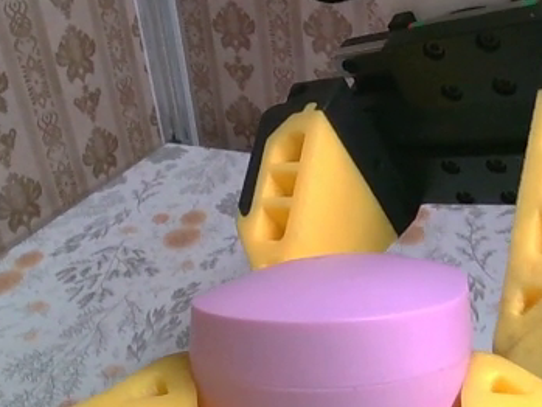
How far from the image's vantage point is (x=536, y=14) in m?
0.144

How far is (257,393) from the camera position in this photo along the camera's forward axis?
0.073 m

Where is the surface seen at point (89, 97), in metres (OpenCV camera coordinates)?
(-0.236, -0.140, 0.802)

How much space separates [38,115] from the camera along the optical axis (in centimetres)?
73.7

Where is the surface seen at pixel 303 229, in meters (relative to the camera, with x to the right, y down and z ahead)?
(0.009, 0.007, 0.165)

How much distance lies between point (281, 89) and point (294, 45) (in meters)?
0.068

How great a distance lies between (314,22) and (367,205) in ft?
2.057

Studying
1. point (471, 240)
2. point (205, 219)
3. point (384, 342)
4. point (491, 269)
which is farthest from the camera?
point (205, 219)

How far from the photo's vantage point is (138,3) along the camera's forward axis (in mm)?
851

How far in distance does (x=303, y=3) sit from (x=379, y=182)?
622mm

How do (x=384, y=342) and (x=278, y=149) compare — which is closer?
(x=384, y=342)

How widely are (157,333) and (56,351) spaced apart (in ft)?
0.276

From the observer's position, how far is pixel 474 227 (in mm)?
619

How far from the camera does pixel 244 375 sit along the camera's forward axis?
73 mm

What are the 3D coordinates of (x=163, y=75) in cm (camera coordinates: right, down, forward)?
(-15.7, -19.0, 89.8)

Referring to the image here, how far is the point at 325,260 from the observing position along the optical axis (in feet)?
0.332

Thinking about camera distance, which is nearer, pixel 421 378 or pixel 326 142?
pixel 421 378

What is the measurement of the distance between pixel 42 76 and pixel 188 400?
72.6cm

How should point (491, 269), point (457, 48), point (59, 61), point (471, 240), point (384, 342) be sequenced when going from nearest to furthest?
point (384, 342)
point (457, 48)
point (491, 269)
point (471, 240)
point (59, 61)

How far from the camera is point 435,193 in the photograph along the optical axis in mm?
207

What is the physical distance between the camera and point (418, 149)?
0.652 feet

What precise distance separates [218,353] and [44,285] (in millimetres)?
584

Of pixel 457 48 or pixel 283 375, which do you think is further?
pixel 457 48
